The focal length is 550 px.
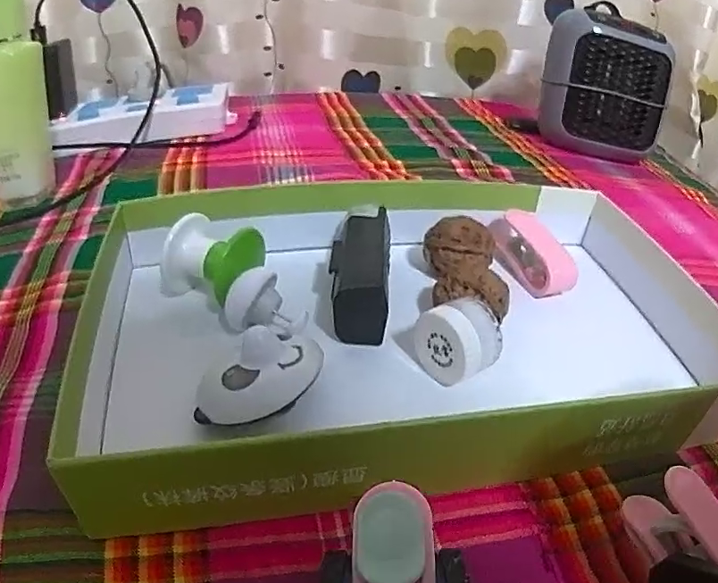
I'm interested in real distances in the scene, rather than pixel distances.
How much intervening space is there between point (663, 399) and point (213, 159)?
0.315 meters

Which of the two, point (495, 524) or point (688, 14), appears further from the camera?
point (688, 14)

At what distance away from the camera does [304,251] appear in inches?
10.23

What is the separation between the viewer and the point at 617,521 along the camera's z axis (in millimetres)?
147

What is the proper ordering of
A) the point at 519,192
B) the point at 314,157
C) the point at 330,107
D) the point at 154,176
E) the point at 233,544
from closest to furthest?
1. the point at 233,544
2. the point at 519,192
3. the point at 154,176
4. the point at 314,157
5. the point at 330,107

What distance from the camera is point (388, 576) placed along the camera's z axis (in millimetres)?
97

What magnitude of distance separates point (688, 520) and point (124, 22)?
61.6cm

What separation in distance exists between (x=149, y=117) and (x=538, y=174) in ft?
0.947

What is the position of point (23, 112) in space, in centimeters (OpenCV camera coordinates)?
(-20.4, -12.4, 28.5)

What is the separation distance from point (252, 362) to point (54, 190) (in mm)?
264

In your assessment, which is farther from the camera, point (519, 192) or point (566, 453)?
point (519, 192)

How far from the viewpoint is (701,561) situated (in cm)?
10.2

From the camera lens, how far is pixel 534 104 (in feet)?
1.954

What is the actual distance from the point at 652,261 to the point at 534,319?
0.069 m

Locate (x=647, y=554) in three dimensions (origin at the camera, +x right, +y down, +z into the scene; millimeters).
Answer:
(78, 66, 119)

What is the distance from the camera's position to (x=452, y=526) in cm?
14.4

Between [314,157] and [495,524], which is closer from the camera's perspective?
[495,524]

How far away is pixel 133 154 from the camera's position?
38.1 cm

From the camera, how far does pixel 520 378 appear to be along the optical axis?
0.199 meters

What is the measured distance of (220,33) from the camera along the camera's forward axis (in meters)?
0.504

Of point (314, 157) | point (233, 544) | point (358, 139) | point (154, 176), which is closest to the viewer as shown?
point (233, 544)

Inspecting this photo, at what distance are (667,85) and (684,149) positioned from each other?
0.244m

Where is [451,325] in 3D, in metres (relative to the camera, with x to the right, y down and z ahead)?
(0.030, 0.011, 0.179)
